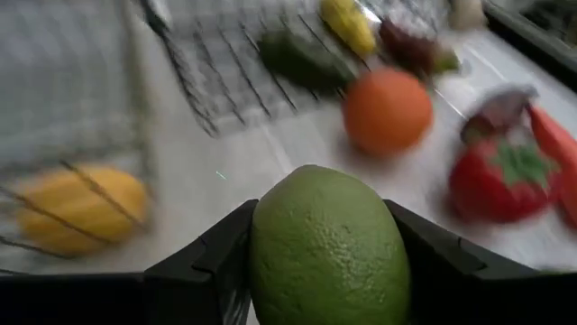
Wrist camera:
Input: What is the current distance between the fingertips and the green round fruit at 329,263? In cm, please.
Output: 3.7cm
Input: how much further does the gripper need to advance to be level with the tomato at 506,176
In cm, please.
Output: 9.2cm
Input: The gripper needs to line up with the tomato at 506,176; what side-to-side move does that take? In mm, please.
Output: 140mm right
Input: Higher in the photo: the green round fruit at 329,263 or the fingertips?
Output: the fingertips
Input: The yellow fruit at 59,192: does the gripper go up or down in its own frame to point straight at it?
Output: down
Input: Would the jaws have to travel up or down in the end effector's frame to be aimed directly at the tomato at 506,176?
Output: down
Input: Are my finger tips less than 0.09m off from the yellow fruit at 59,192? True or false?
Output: false
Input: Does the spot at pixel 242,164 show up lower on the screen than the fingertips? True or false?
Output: false
